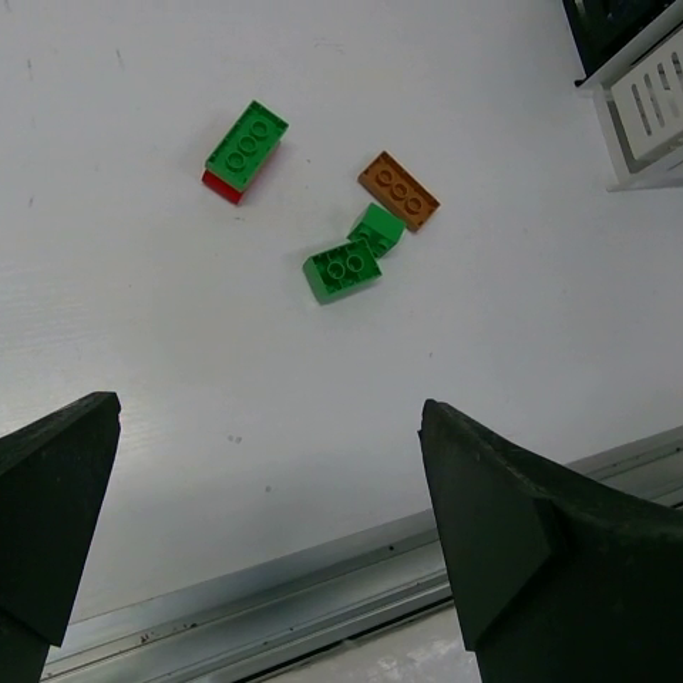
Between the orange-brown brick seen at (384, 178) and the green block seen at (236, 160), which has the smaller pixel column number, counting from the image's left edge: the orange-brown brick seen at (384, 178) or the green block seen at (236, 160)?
the green block
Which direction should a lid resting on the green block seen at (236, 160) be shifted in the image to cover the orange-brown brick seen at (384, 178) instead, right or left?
right
